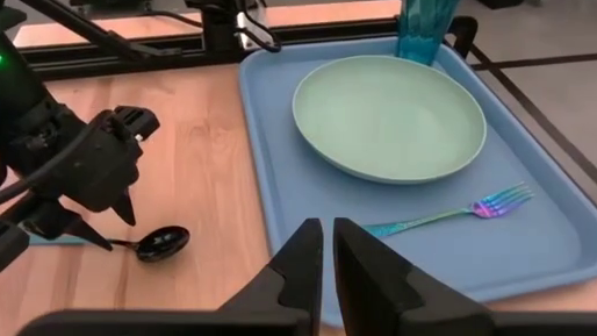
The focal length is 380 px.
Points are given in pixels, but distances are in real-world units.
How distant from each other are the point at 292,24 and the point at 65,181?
0.513m

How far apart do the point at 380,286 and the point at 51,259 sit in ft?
1.312

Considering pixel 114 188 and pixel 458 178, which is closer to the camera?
pixel 114 188

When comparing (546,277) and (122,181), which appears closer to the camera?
(122,181)

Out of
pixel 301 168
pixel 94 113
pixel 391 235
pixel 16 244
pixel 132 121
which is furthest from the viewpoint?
pixel 94 113

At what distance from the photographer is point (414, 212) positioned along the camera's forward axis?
1.380 ft

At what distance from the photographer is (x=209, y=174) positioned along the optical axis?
1.456 ft

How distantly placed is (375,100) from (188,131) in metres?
0.265

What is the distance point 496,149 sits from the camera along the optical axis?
0.488 meters

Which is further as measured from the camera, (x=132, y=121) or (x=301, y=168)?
(x=301, y=168)

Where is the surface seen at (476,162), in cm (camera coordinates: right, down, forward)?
(22.3, -0.7, 47.4)

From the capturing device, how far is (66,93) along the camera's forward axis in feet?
1.736

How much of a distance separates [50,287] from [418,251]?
14.22 inches

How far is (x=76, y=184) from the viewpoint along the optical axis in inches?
10.55

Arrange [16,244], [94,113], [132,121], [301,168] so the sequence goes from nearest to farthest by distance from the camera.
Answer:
[16,244], [132,121], [301,168], [94,113]

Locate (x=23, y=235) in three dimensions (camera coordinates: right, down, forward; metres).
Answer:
(-0.202, 0.050, 0.269)

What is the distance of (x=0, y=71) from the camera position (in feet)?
0.789

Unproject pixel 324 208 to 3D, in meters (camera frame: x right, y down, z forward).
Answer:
(0.029, 0.045, 0.418)

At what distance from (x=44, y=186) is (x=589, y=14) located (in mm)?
3347

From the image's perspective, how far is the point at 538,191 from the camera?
446 millimetres

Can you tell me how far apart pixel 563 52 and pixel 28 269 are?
275.7 centimetres

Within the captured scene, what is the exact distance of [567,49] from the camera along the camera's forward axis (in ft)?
7.496

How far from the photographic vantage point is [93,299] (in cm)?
33.9
